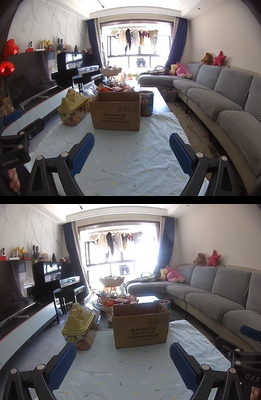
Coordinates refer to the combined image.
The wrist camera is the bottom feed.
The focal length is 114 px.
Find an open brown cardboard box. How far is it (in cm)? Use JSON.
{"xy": [140, 327], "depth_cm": 44.1}
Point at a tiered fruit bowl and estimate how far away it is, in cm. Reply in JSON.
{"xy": [111, 281], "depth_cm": 76.1}
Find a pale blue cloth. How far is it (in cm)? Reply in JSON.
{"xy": [124, 370], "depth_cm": 35.9}
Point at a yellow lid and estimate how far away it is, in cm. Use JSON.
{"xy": [79, 327], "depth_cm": 44.5}
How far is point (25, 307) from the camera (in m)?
1.21
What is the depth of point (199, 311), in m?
1.12
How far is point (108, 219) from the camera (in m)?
2.31
